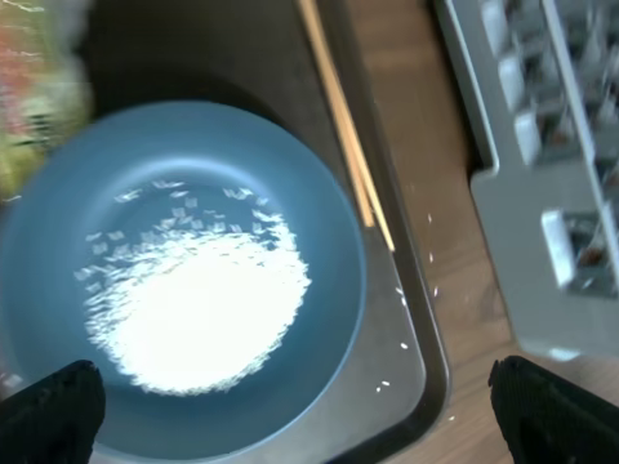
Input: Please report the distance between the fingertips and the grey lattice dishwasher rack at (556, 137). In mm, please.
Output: 271 mm, roughly.
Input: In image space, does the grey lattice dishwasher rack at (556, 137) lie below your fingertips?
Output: No.
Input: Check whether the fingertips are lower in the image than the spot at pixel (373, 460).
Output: No.
